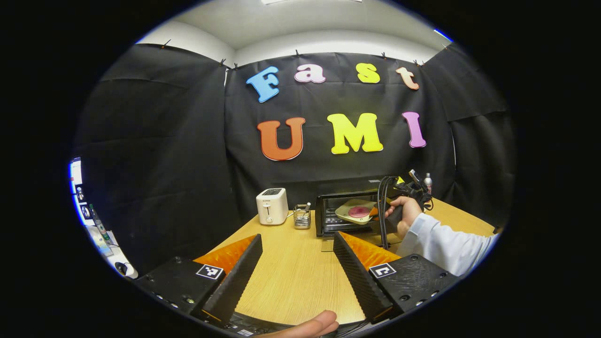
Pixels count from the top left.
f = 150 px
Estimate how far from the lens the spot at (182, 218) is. 0.618 m
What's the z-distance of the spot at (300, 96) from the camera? 0.887 m
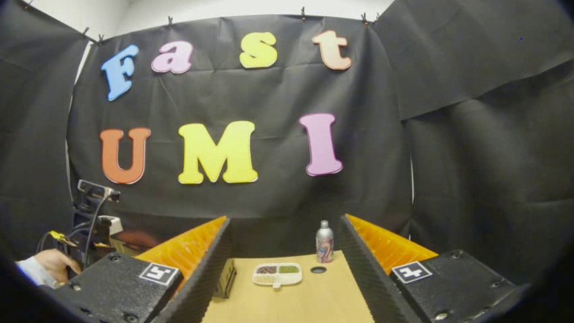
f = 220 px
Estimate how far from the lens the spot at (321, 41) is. 0.919 m
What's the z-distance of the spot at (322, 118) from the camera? 0.908 m
